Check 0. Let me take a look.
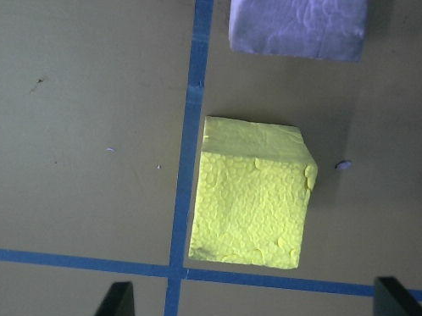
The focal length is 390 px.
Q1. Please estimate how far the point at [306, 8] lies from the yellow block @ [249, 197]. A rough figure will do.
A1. The distance is about 9 cm.

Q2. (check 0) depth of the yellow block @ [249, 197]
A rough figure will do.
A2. Maybe 19 cm.

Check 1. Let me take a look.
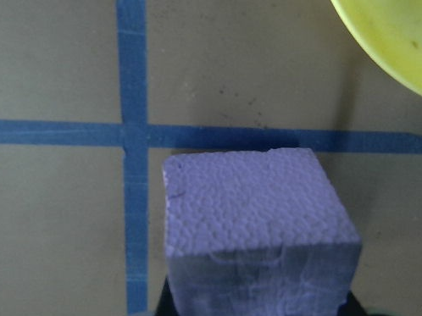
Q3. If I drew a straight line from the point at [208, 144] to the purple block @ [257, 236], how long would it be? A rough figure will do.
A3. Approximately 6 cm.

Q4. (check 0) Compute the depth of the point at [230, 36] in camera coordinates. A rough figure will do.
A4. Its depth is about 17 cm.

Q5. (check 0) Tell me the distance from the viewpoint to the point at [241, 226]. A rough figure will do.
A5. Estimated at 20 cm.

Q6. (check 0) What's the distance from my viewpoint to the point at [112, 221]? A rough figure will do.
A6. Estimated at 27 cm.

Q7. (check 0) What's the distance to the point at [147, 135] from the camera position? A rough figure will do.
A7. 25 cm or so.

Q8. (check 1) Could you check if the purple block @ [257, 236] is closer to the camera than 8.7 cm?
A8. No

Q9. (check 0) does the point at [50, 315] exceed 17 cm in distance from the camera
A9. Yes

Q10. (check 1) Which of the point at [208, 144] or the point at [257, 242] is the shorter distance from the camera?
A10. The point at [257, 242] is closer.

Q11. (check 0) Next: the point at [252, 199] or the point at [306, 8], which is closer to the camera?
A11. Looks like the point at [306, 8].

